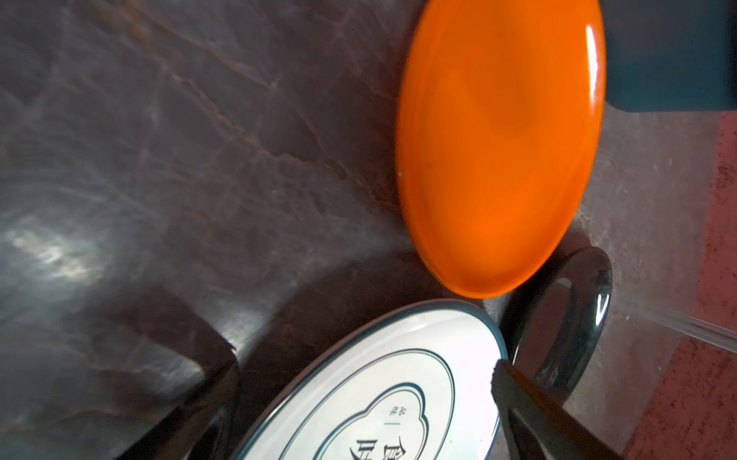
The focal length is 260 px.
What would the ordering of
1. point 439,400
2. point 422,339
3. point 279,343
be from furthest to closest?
1. point 439,400
2. point 422,339
3. point 279,343

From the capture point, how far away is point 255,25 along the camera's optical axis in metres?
0.076

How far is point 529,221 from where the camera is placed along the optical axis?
158mm

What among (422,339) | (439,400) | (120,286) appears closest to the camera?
(120,286)

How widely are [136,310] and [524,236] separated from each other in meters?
0.184

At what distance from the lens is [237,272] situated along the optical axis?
89mm

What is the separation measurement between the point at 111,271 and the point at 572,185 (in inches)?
8.77

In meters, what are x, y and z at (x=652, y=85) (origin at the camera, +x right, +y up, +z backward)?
(0.161, 0.075, -0.146)

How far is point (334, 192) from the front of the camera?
0.328ft

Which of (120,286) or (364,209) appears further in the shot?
(364,209)

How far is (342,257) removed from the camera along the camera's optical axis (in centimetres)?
10.8

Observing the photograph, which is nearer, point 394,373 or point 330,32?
point 330,32

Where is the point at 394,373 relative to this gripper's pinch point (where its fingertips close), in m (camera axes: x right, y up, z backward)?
(0.014, -0.013, -0.029)

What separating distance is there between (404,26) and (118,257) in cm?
11.9

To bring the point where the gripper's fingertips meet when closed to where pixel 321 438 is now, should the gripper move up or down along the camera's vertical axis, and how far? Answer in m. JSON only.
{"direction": "down", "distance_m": 0.033}

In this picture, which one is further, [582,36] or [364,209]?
[582,36]

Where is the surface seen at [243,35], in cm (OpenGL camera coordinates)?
(-3.6, 5.3, -7.5)

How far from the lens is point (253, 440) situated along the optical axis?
3.51 inches

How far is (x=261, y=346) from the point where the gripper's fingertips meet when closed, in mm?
41

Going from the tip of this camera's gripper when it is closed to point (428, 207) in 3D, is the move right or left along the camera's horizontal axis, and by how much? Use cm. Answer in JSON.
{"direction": "right", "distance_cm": 2.7}

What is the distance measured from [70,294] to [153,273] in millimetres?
18

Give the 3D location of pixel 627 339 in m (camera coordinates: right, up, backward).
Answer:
(0.383, -0.152, -0.379)

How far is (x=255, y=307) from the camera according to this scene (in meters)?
0.095

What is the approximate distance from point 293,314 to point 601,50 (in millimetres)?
197

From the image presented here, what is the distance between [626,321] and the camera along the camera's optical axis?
355 mm

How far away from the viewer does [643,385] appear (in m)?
0.525
